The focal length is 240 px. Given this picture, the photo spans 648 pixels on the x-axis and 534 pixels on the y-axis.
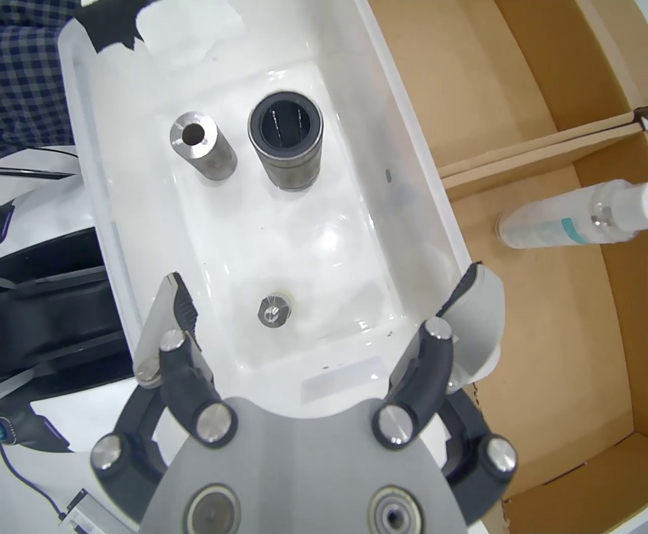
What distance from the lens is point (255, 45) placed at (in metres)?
0.197

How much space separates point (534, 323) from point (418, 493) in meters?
0.258

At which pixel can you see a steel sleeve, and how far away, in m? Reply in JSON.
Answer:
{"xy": [202, 148], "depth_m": 0.178}

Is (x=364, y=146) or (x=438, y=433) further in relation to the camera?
(x=438, y=433)

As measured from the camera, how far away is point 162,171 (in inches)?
8.83

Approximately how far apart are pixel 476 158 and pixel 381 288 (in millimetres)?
127

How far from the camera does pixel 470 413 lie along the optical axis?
0.077 meters

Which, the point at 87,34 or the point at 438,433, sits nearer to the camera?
the point at 87,34

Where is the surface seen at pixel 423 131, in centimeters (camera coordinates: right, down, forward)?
(10.2, -12.2, 22.6)

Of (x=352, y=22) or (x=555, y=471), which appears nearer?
(x=352, y=22)

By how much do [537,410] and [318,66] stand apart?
0.400 m

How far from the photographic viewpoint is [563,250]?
0.731 ft

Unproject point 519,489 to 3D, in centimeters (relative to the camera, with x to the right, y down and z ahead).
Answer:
(20.7, 23.7, 21.7)

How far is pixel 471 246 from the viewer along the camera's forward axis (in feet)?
0.734

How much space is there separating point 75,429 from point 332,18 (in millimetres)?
770

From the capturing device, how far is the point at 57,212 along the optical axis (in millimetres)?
457

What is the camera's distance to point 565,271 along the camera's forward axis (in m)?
0.222

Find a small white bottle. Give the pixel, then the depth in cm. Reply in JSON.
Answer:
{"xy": [566, 222], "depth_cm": 15.4}

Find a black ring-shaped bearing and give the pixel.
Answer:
(285, 140)

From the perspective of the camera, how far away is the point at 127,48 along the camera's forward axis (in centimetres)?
16.0
